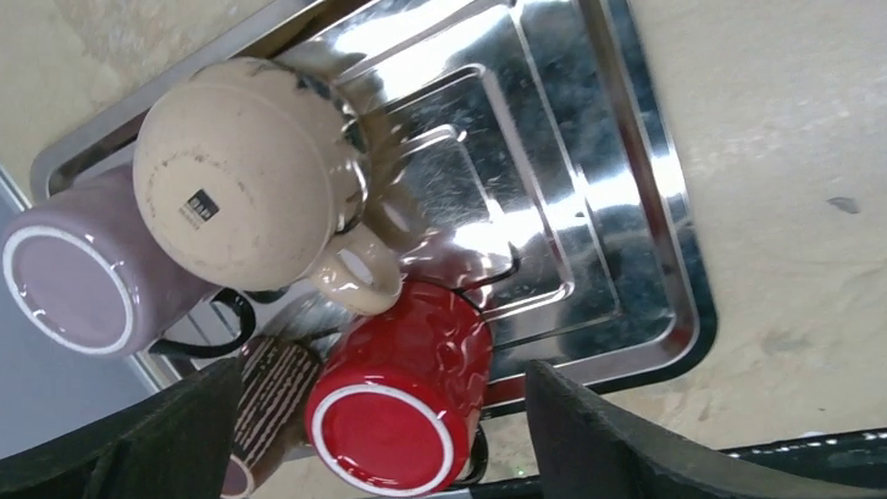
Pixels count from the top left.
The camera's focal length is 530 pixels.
**Using the usual image convention with the origin at the top-left corner, which has a smaller row index: the red mug at x=393, y=408 or the purple mug at x=99, y=287?**
The purple mug.

**A horizontal line sweeps up the photo from the bottom edge. Which of the red mug at x=393, y=408 or the beige mug at x=249, y=186 does it touch first?**
The red mug.

**If the photo were rotated 90 degrees clockwise, which would be further right: the beige mug at x=249, y=186 or the handle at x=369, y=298?**
The beige mug.

**Suppose the handle stays put and the purple mug at x=99, y=287 gets nudged toward it. Seen from the camera, does the purple mug at x=99, y=287 slide left or right?**
Right.

**To pan the camera from the handle toward the purple mug at x=99, y=287, which way should it not turn, left or right?**
Right.

**Scanning the photo from its right edge to its left, does the centre come after or before the beige mug at x=249, y=186?**
Before.

